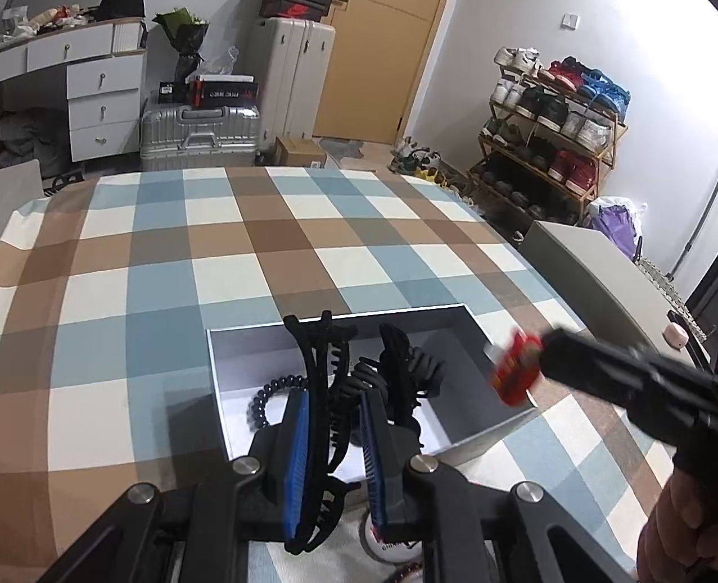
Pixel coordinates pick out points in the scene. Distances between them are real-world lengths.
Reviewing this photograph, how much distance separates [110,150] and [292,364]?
60.64 inches

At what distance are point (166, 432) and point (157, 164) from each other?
1255 mm

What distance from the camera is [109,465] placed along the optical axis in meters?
0.144

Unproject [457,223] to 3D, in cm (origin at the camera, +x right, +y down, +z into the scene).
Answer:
(15.6, -10.7, 52.4)

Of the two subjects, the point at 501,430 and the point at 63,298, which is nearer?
the point at 501,430

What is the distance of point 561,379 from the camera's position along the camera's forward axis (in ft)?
0.349

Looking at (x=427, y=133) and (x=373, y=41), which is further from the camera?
(x=427, y=133)

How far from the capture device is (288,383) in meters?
0.218

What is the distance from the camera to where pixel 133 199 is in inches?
13.90

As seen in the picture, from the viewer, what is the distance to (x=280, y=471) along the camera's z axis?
7.2 centimetres

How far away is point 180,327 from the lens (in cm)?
23.8

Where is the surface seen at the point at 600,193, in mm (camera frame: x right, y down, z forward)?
(1127, -472, 1276)

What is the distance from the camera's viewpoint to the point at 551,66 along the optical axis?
1180mm

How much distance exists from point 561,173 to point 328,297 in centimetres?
140.9

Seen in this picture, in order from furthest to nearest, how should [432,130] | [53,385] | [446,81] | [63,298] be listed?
[432,130]
[446,81]
[63,298]
[53,385]

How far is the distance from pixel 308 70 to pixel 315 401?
159.6cm

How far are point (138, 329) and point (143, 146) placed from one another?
1188mm

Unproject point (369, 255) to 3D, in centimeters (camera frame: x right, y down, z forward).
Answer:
(1.2, -3.9, 38.0)

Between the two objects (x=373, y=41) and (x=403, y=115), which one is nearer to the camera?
(x=373, y=41)

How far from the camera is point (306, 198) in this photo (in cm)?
44.8

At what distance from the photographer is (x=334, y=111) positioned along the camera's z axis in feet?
6.725

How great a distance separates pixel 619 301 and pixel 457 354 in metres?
0.353

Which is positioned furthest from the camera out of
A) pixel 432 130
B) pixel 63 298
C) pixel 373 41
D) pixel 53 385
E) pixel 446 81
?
pixel 432 130
